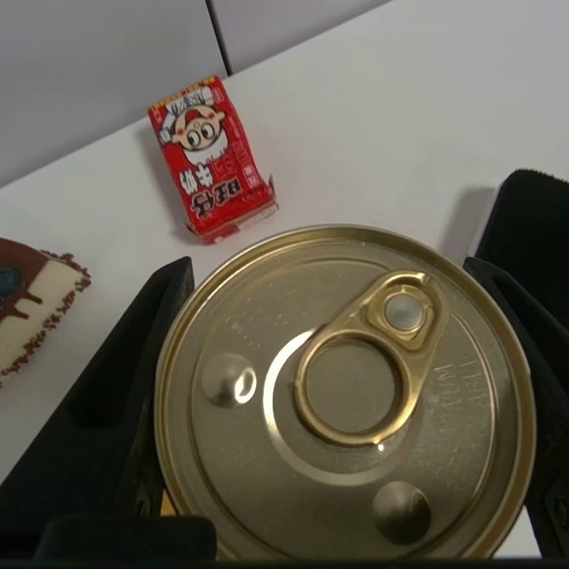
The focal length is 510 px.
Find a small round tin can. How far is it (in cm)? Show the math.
Position in the image: (345, 396)
Edge pixels: (156, 392), (532, 392)
Span in the image = 532 - 156 = 376 px
Real span: about 6.3 cm
Distance = focal length * real span / span in the image = 510 * 6.3 / 376 = 8.5 cm
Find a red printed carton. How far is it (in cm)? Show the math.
Position in the image: (226, 194)
Edge pixels: (175, 95), (240, 227)
Span in the image = sqrt((240 - 175)^2 + (227 - 95)^2) = 147 px
Real span: about 9.3 cm
Distance = focal length * real span / span in the image = 510 * 9.3 / 147 = 32.3 cm
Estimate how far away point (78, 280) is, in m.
0.306
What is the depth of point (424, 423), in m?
0.084
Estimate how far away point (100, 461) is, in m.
0.072
